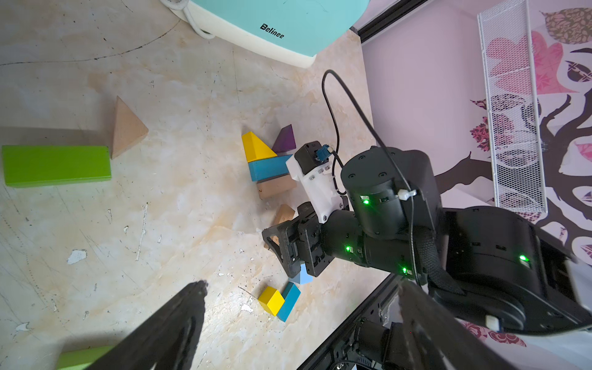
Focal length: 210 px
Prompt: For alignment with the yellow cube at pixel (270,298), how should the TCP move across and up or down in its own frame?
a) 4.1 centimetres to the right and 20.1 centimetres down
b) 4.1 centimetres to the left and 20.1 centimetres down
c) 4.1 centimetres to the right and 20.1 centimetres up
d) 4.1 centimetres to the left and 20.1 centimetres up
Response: b)

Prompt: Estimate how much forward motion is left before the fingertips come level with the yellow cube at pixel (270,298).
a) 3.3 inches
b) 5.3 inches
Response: b)

